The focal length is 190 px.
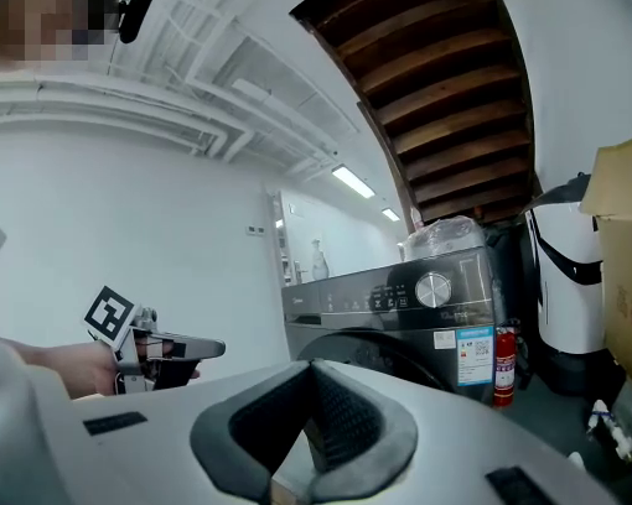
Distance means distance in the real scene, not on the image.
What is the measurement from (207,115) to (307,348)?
1.695 meters

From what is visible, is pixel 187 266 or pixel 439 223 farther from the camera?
pixel 187 266

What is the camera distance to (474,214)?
5.045 ft

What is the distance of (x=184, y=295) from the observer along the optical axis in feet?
3.844

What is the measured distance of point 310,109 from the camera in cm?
164.8

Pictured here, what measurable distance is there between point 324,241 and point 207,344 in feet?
7.870

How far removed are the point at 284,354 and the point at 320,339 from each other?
1.474 metres

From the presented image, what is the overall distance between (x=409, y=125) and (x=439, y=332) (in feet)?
5.172

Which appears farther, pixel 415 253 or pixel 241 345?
pixel 241 345

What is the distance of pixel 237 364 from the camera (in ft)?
4.296

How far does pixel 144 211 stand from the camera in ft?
3.518

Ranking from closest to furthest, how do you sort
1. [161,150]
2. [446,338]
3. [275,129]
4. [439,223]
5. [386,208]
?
1. [446,338]
2. [439,223]
3. [161,150]
4. [275,129]
5. [386,208]

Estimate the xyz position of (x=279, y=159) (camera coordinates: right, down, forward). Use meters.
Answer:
(-0.450, -1.173, 2.210)

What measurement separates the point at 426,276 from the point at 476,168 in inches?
70.09

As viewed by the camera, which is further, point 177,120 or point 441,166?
point 441,166

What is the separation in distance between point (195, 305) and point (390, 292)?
1389mm

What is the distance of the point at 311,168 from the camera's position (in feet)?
7.808

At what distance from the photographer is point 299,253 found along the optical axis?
210.4 cm

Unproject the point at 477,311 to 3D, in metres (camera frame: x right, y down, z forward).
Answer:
(0.277, 0.095, 0.253)

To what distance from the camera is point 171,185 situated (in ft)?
4.148

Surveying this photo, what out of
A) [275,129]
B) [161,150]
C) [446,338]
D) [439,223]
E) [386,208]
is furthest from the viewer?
[386,208]

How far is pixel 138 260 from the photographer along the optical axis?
3.226 feet

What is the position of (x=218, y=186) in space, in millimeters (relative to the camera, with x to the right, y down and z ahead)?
(-900, -630, 1598)
